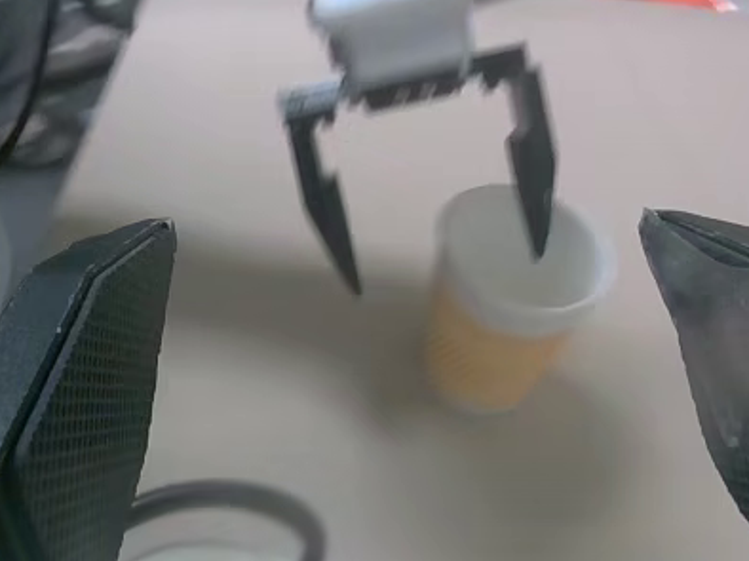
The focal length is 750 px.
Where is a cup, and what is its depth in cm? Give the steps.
Pixel: (506, 307)
Edge pixels: (434, 293), (592, 310)
Size in pixels = √((592 − 434)² + (310 − 293)²) = 159 px
Actual size ≈ 6.4 cm
Depth = focal length × actual size ÷ size in pixels = 750 × 6.4 ÷ 159 = 30.2 cm
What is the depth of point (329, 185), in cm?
29.9
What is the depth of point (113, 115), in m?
0.476
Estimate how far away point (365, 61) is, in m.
0.256
